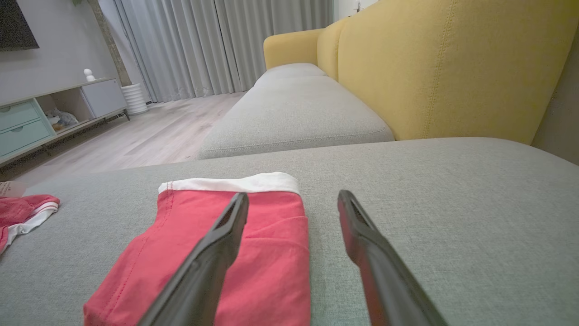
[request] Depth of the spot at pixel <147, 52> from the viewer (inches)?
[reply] 127.0 in
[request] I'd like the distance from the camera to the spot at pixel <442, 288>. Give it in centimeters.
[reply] 16.5 cm
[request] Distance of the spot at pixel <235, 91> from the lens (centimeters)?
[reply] 351.9 cm
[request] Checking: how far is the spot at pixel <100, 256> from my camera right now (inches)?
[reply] 9.1 in
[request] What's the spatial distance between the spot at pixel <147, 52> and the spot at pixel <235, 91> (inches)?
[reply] 53.9 in
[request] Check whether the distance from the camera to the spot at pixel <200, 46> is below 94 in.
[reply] nope
